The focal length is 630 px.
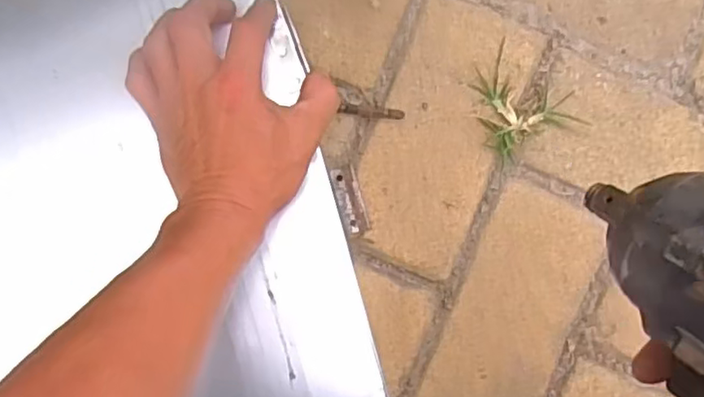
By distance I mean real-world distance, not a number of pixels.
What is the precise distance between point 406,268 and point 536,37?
188mm

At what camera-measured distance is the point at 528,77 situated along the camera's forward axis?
1.467 feet

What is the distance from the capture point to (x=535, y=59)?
0.449m

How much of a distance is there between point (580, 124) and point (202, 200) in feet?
0.888

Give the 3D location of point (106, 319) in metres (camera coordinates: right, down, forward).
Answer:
(-0.108, 0.053, 0.277)

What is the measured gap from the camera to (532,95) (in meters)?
0.446

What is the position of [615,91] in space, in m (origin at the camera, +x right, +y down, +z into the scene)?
(0.190, -0.077, 0.454)

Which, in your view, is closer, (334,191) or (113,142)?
(334,191)

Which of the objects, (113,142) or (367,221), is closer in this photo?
(367,221)

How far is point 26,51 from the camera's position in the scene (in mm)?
502

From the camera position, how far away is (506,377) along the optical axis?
0.453m

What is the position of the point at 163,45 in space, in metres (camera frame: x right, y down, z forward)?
(-0.111, -0.091, 0.374)

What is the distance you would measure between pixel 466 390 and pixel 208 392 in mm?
180

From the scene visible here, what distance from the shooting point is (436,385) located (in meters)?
0.449

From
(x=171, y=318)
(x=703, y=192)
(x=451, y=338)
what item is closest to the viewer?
(x=703, y=192)

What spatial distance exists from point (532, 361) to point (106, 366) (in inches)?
12.10

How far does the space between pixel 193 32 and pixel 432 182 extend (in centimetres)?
18.7

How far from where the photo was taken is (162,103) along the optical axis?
0.377 metres

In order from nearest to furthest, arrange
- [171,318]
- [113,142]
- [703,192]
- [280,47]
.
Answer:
[703,192] → [171,318] → [280,47] → [113,142]

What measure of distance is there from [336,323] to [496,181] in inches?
5.90

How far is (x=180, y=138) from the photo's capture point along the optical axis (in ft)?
1.221

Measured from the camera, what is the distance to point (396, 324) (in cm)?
44.1

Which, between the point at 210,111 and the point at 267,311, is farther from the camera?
the point at 267,311
